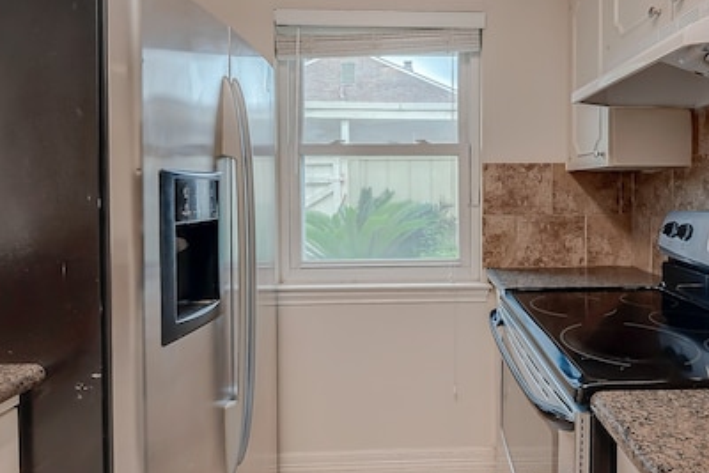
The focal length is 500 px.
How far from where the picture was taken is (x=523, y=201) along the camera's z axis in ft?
6.88

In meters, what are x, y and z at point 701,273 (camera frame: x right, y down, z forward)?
(1.06, 0.12, 1.43)

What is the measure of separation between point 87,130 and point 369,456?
1759mm

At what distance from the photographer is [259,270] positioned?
5.78ft

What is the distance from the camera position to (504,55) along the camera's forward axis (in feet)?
6.73

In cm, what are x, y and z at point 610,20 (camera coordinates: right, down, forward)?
(86, -73, 154)

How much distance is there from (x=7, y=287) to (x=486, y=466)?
187 centimetres

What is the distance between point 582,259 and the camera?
6.83ft

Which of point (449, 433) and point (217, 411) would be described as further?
point (449, 433)

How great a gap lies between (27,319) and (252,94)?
854mm

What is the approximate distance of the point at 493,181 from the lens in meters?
2.11

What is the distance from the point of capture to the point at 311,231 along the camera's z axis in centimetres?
229

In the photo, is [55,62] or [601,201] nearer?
[55,62]

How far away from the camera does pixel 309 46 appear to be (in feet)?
7.01

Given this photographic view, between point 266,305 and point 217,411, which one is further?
point 266,305

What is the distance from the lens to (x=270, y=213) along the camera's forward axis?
185 centimetres

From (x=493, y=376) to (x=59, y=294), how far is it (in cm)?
167

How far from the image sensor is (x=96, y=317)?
113 cm

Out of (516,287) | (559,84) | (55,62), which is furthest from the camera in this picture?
(559,84)

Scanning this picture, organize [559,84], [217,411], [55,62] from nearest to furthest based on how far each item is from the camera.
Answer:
1. [55,62]
2. [217,411]
3. [559,84]

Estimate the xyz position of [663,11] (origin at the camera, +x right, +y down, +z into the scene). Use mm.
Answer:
(818, -595, 1189)

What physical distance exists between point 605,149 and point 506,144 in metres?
0.52

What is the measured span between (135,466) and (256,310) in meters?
0.60
